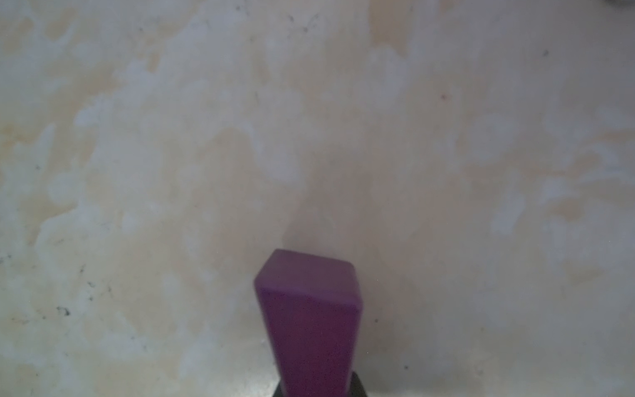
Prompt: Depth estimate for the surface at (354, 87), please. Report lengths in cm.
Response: It's 8.8 cm away.

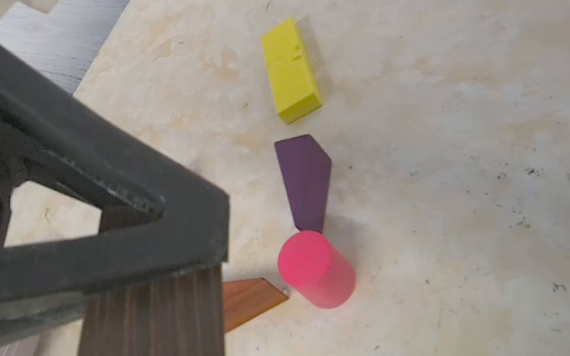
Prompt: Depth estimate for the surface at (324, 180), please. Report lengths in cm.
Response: It's 30.0 cm away.

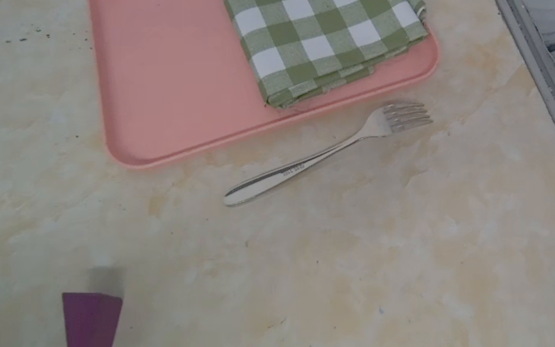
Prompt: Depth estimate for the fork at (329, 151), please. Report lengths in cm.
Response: It's 34.7 cm away.

